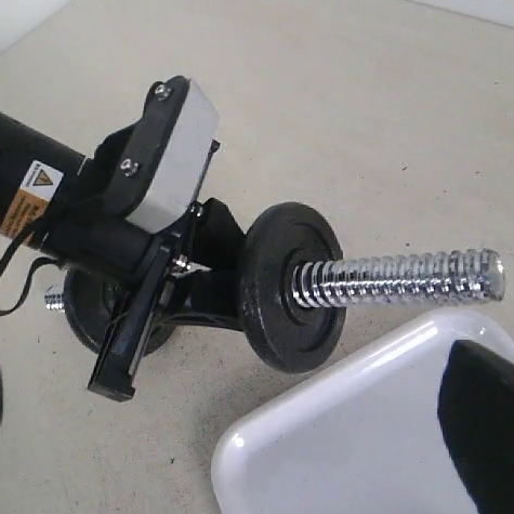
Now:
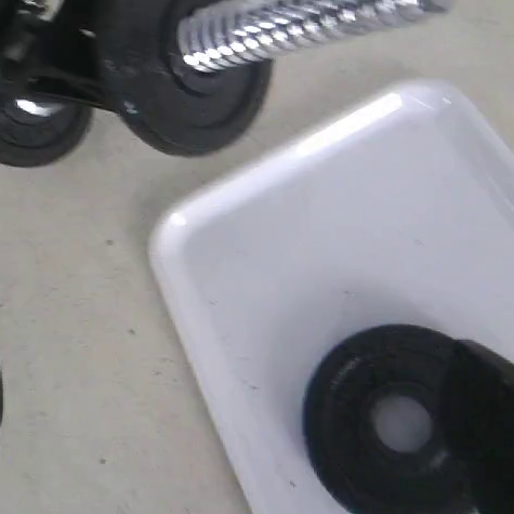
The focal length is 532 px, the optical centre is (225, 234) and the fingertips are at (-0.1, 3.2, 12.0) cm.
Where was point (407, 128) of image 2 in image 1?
[449, 352]
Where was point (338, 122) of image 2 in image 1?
[388, 346]
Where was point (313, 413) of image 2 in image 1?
out of view
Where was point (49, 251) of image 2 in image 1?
[114, 467]
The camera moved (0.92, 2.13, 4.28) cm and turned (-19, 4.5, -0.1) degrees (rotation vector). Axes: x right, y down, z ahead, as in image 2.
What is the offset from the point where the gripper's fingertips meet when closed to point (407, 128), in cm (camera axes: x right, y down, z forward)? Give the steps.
Same point in image 1: (449, 352)
Lens distortion: small
Corrected for the turn = (449, 352) rotated by (19, -4.5, 0.1) degrees = (398, 173)
Shift in y = 173 - 128 = 45 px
Pixels from centre = 173 - 234 = -61 px
Depth = (focal length * move down - pixels from centre * move ahead) / shift = (532 * 2.13 - (-61) * 4.28) / 45 = (1133.16 - (-261.08)) / 45 = 1394.24 / 45 = 31.0 cm
Right of the camera = (x - centre x) * depth / focal length = (407 - 225) * 31.0 / 532 = 10.6 cm
Down from the camera = (y - centre y) * depth / focal length = (128 - 234) * 31.0 / 532 = -6.2 cm
Offset = (right, down, depth) - fingertips = (10.6, -6.2, 31.0) - (-0.1, 3.2, 12.0) = (10.7, -9.4, 19.0) cm
Between the fingers? no
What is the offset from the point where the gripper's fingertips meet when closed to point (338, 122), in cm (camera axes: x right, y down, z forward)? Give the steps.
Same point in image 1: (388, 346)
Lens distortion: small
Corrected for the turn = (388, 346) rotated by (19, -4.5, 0.1) degrees = (341, 167)
Shift in y = 167 - 122 = 45 px
Pixels from centre = 167 - 234 = -67 px
Depth = (focal length * move down - pixels from centre * move ahead) / shift = (532 * 2.13 - (-67) * 4.28) / 45 = (1133.16 - (-286.76)) / 45 = 1419.92 / 45 = 31.6 cm
Right of the camera = (x - centre x) * depth / focal length = (338 - 225) * 31.6 / 532 = 6.7 cm
Down from the camera = (y - centre y) * depth / focal length = (122 - 234) * 31.6 / 532 = -6.7 cm
Offset = (right, down, depth) - fingertips = (6.7, -6.7, 31.6) - (-0.1, 3.2, 12.0) = (6.8, -9.9, 19.6) cm
Between the fingers? no
